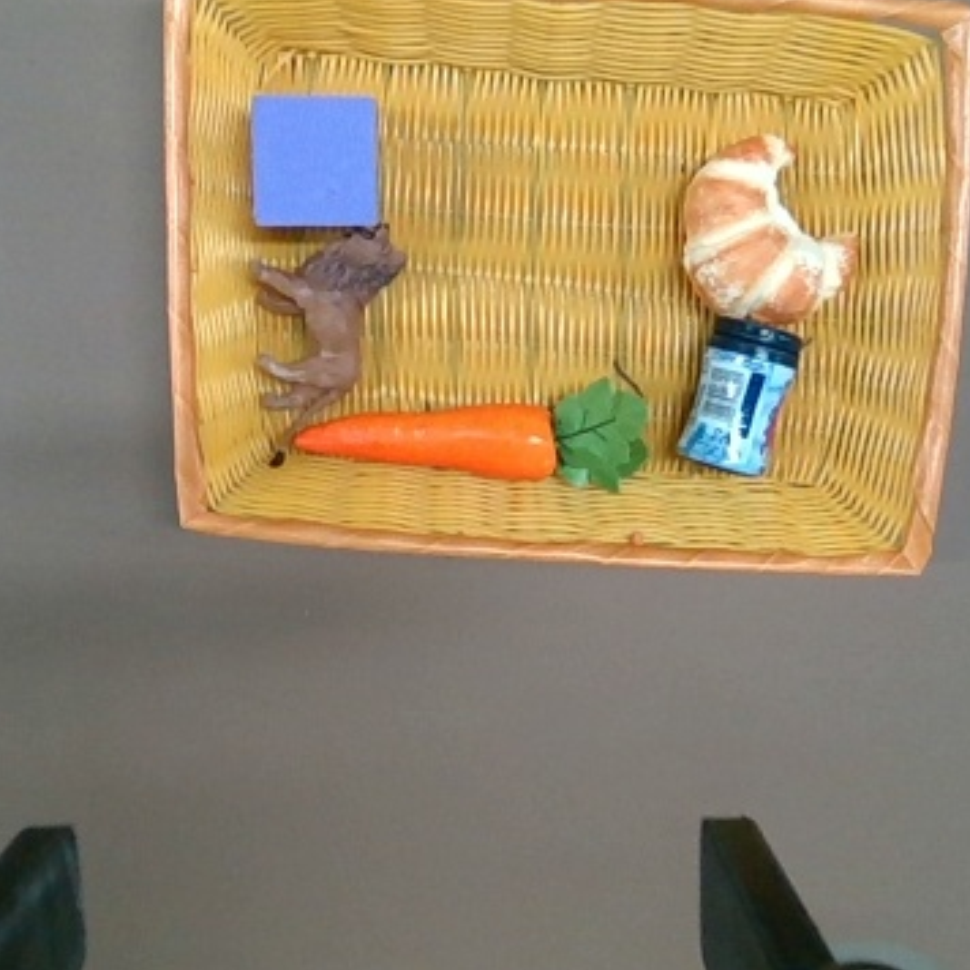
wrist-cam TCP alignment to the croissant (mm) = right: 160 / up: 114
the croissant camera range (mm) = 536
